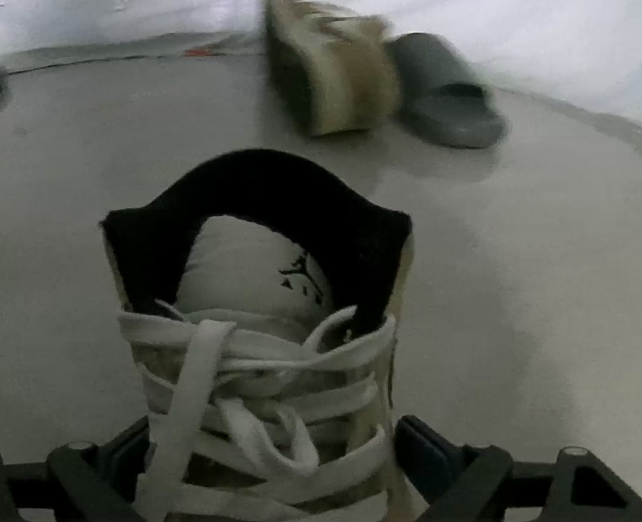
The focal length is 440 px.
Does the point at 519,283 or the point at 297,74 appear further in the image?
the point at 297,74

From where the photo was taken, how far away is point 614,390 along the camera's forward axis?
0.22 m

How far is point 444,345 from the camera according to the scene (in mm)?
228

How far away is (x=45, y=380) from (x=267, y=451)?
6.00 inches

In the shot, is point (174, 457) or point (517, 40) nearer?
point (174, 457)

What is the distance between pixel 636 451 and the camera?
188mm

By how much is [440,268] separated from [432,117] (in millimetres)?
190

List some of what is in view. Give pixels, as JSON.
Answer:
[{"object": "laced sneaker", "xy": [264, 362]}]

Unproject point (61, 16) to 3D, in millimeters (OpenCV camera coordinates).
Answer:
(-358, -366, 490)

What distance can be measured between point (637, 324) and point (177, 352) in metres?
0.31

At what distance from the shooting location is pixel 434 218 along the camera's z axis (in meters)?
0.31

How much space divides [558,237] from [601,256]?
4.1 cm

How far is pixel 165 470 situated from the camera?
0.297ft

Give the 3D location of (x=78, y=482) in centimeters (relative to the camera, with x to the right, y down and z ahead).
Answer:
(-4.5, 4.0, 6.6)

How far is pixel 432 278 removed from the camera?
0.27m

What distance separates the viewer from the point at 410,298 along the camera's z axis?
24.9 cm

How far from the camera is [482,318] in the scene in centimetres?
24.6

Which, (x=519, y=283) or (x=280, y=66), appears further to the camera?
(x=280, y=66)
